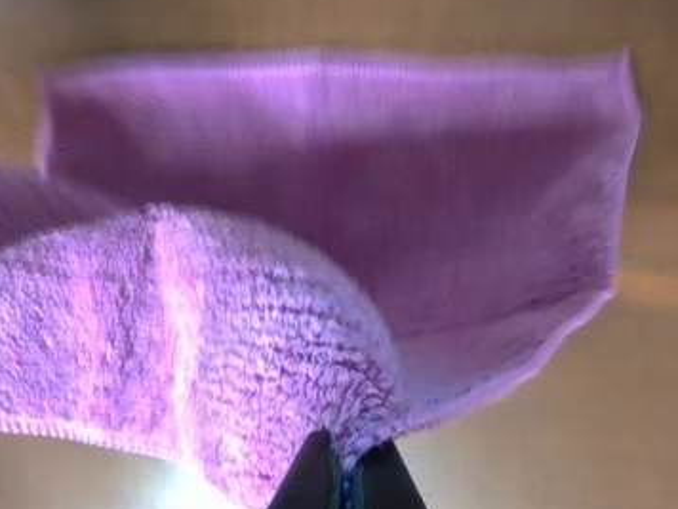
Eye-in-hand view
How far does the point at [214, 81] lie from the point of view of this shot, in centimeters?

30.9 cm.

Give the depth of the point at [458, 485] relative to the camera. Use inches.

10.6 in.

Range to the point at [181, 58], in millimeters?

314 mm.

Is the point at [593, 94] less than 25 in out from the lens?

Yes.

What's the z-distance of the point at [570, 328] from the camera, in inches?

10.4 in.

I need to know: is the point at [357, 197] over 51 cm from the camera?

No.

